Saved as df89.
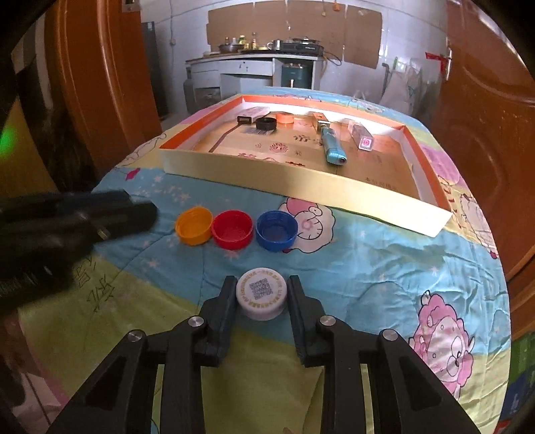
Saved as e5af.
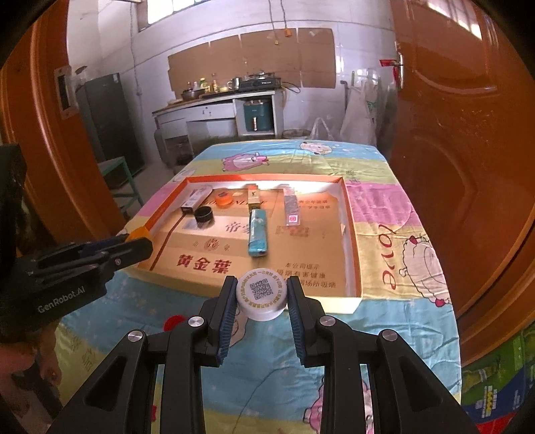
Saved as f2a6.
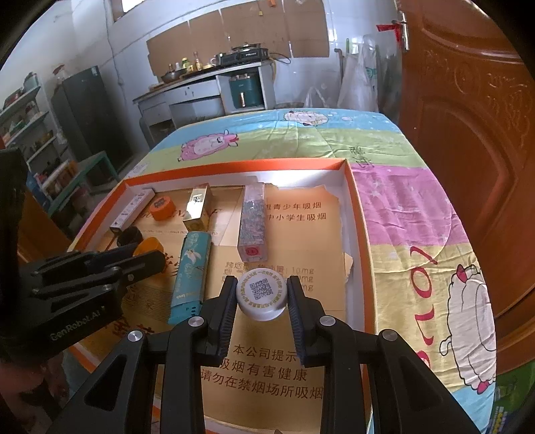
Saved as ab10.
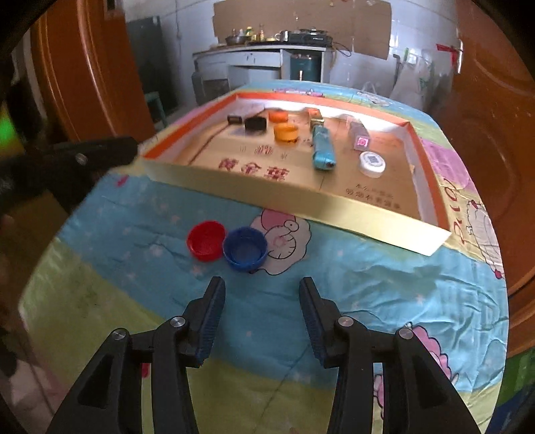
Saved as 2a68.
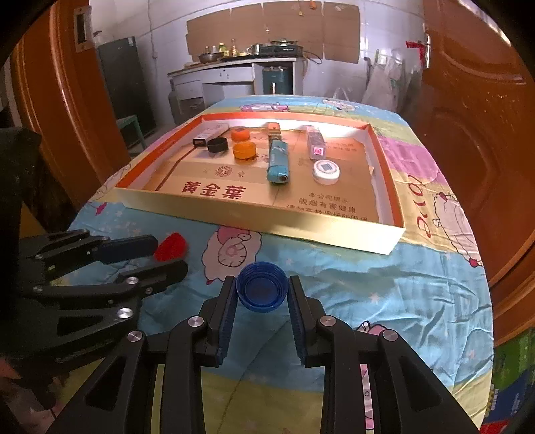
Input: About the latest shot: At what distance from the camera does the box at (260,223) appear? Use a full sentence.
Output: The box at (260,223) sits 16.8 cm from the camera.
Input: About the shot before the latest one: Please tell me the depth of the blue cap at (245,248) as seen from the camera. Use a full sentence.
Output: The estimated depth of the blue cap at (245,248) from the camera is 14.3 cm.
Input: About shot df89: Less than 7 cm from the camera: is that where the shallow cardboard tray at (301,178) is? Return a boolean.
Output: false
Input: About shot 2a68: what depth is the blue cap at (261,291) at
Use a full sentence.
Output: The distance between the lens and the blue cap at (261,291) is 11.8 cm.
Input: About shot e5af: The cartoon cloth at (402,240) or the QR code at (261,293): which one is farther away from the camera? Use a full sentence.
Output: Measured from the camera, the farther of the cartoon cloth at (402,240) and the QR code at (261,293) is the cartoon cloth.
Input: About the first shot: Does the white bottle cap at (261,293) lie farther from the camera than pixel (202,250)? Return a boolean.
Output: false
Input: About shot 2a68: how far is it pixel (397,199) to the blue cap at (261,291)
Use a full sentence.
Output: The distance separating pixel (397,199) and the blue cap at (261,291) is roughly 13.4 cm.
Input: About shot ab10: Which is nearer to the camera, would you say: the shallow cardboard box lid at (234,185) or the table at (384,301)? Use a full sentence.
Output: Of the shallow cardboard box lid at (234,185) and the table at (384,301), the camera is closer to the table.
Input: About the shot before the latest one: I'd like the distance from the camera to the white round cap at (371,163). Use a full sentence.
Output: The white round cap at (371,163) has a depth from the camera of 18.0 cm.
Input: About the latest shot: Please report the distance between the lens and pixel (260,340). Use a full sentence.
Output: Pixel (260,340) lies at roughly 11.8 cm from the camera.
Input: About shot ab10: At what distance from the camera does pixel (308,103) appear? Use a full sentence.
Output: The estimated depth of pixel (308,103) from the camera is 28.2 cm.
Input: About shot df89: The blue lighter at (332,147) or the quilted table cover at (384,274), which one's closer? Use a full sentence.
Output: Comparing the quilted table cover at (384,274) with the blue lighter at (332,147), the nearer to the camera is the quilted table cover.
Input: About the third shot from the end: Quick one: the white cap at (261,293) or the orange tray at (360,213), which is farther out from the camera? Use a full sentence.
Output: When the orange tray at (360,213) and the white cap at (261,293) are compared by camera distance, the farther is the orange tray.
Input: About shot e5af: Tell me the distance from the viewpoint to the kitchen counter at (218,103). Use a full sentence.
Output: Looking through the camera, the kitchen counter at (218,103) is about 145.2 cm away.
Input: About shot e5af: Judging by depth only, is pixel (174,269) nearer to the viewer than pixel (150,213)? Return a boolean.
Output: true
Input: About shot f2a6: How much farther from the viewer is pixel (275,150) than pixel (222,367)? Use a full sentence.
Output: Behind pixel (222,367), at a greater camera distance, sits pixel (275,150), by 17.2 cm.
